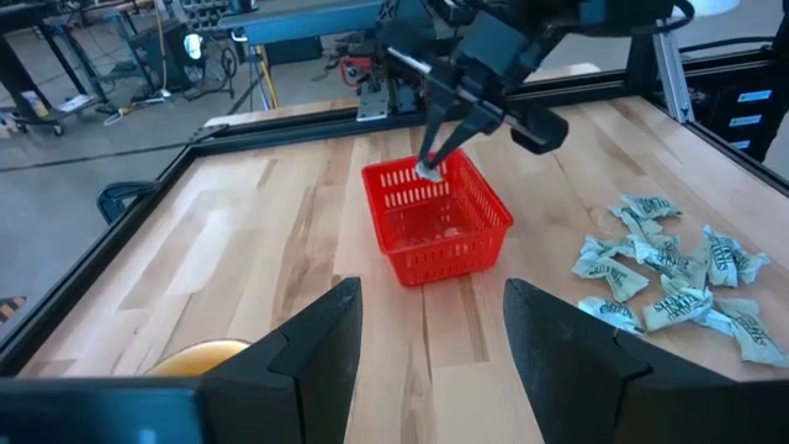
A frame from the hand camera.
hand lined up w/ the basket @ (434,220) to within 4 centimeters? (yes/no) -> No
would 70 centimeters of forward travel leave the gripper short of the basket @ (434,220)
(yes/no) -> No
Along the gripper's forward direction, how far do the fingertips have left to the packet @ (430,170)? -> Roughly 28.5 centimeters
